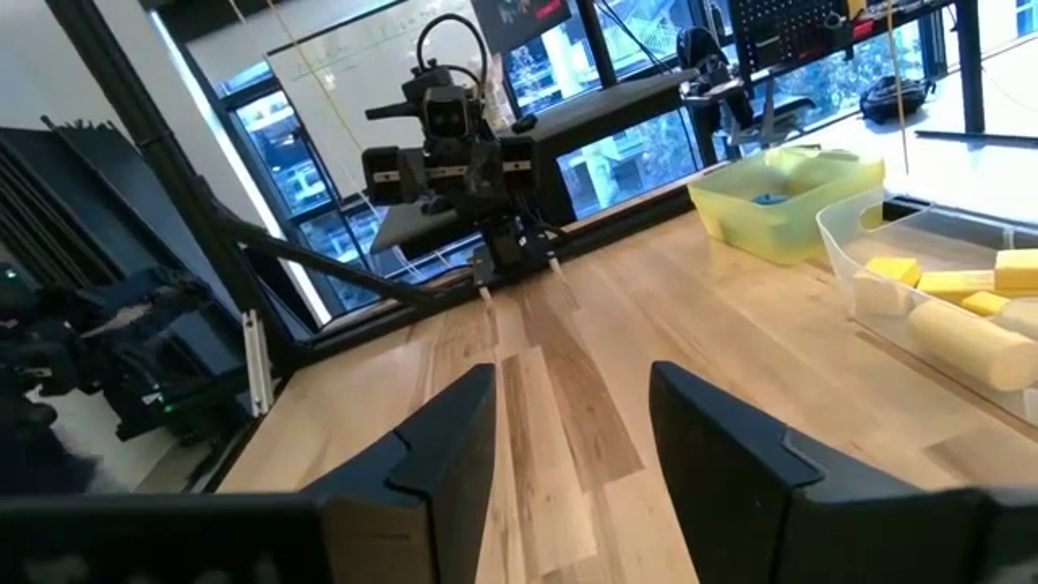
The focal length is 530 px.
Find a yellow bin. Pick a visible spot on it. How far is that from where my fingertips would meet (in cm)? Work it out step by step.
Where the fingertips would meet: pixel (578, 383), depth ≈ 10.9 cm
Yellow bin: pixel (737, 224), depth ≈ 56.1 cm
Forward = object depth − fingertip depth = 56.1 − 10.9 = 45.2 cm
Right of the fingertips ≈ 21.3 cm
Down from the fingertips ≈ -9.2 cm
Straight-line distance = √(forward² + right² + down²) = √(45.2² + 21.3² + (-9.2)²) = 50.8 cm
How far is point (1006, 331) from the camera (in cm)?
28.4
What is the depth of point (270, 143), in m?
3.30
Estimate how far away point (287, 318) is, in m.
0.78
